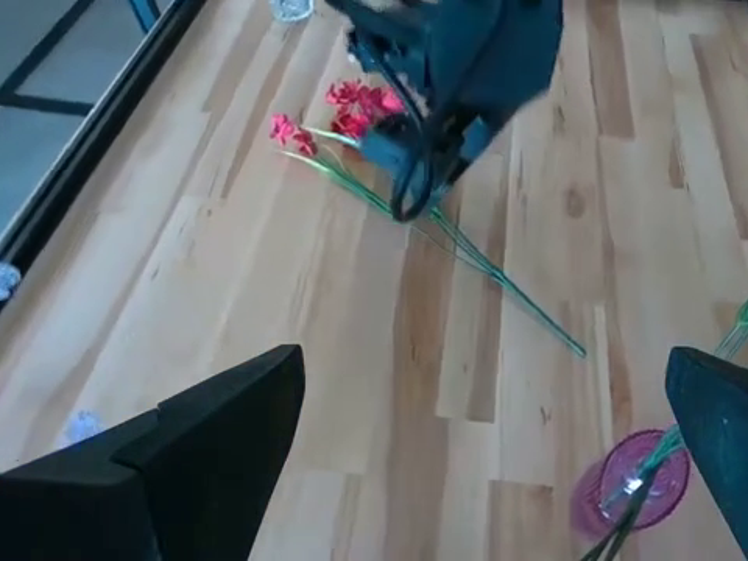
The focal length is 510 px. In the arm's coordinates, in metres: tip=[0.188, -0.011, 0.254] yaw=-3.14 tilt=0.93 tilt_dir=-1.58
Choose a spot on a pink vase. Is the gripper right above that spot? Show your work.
Pink vase: pixel (610, 476)
Going straight down, the gripper lands at: (458, 536)
Offset right in the image ≈ 0.090 m
Offset up in the image ≈ 0.026 m
Image right, in the arm's axes = (cos(yaw), sin(yaw)) = (cos(-3.14), sin(-3.14)) = (-1.000, -0.002)
Image up, in the arm's axes = (-sin(yaw), cos(yaw)) = (0.002, -1.000)
Move = offset right · image right + offset up · image up = 0.090 · (-1.000, -0.002) + 0.026 · (0.002, -1.000) = (-0.090, -0.026) m
Target = tip + move = (0.188, -0.011) + (-0.090, -0.026) = (0.098, -0.037) m
Distance to move = √((-0.090)² + (-0.026)²) = 0.094 m
Lined up (within 0.02 m)? 0.094 ≥ 0.02, so no
